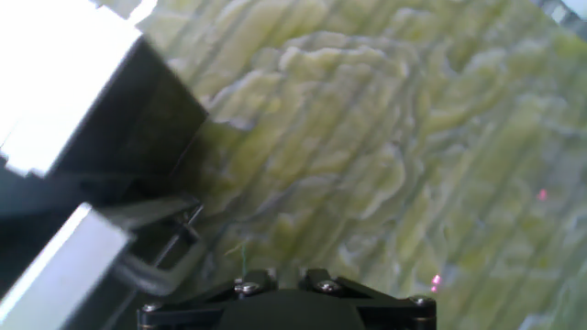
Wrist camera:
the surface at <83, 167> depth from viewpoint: 22.2 centimeters
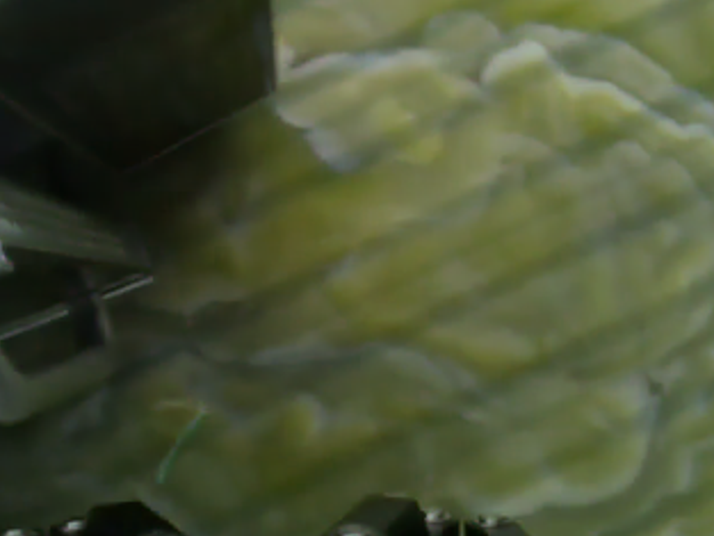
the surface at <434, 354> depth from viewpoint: 46.4 centimeters
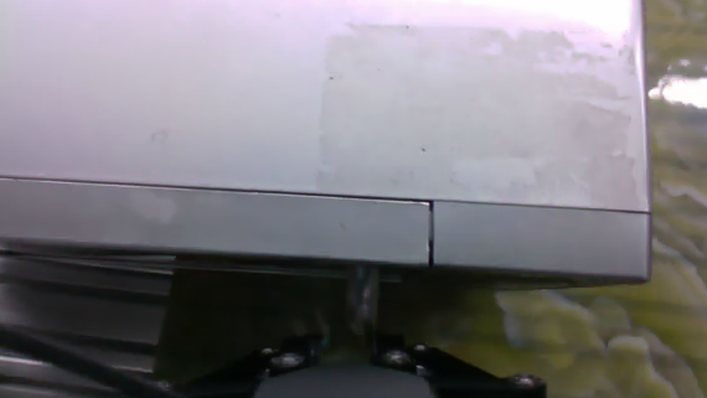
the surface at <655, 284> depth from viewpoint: 45.7 centimeters
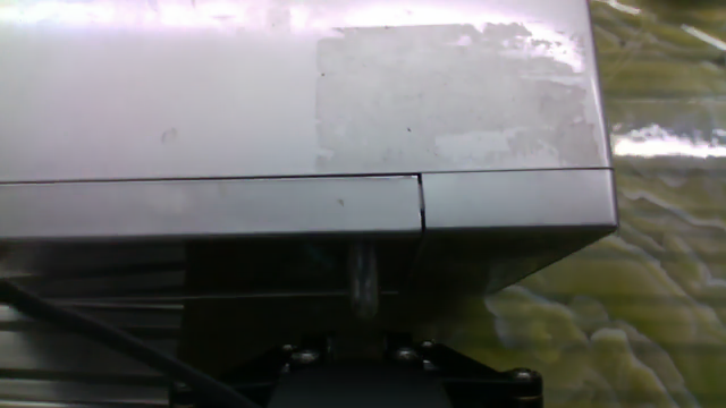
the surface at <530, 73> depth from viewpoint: 21.9 centimeters
